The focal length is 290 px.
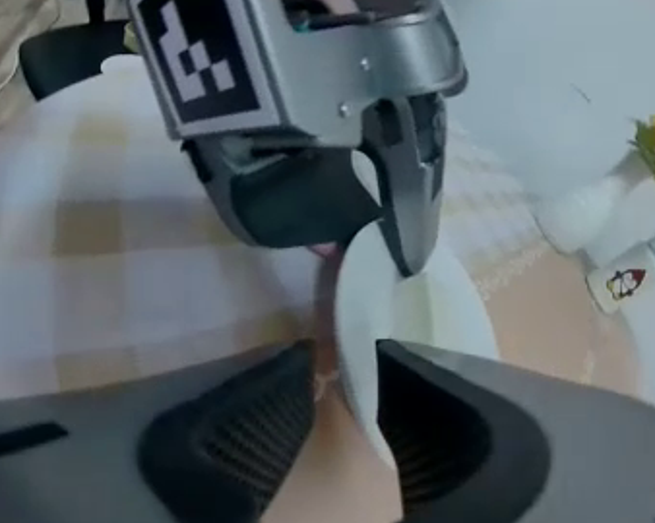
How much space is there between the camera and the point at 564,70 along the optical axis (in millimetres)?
497

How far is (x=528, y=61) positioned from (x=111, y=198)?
91.1 cm

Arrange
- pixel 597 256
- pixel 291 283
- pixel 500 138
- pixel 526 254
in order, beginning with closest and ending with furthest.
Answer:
pixel 291 283 → pixel 526 254 → pixel 597 256 → pixel 500 138

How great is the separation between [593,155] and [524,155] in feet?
0.584

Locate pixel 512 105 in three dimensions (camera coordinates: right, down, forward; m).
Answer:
(0.502, -0.401, 0.629)

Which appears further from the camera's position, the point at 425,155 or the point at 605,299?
the point at 605,299

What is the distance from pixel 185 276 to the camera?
0.132 m

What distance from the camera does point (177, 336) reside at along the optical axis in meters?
0.119

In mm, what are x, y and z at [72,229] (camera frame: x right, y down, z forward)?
(-116, -9, 111)

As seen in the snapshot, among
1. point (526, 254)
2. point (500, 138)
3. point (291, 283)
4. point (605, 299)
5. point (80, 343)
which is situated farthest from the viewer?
point (500, 138)

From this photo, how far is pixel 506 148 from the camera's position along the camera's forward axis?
67.4 cm

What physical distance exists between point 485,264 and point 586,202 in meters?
0.270

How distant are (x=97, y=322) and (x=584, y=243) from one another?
0.584m

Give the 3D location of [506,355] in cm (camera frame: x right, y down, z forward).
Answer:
(14.6, 8.3, 22.2)

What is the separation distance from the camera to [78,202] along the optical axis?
0.382 ft

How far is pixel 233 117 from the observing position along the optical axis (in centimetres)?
8.5

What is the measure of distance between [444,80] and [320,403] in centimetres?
15.5

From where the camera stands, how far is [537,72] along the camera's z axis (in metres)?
0.551

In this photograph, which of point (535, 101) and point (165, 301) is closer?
point (165, 301)

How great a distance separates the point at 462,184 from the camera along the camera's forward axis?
0.352 m

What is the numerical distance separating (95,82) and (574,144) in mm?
867

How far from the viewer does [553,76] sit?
524mm

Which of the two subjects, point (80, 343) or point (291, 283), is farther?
point (291, 283)
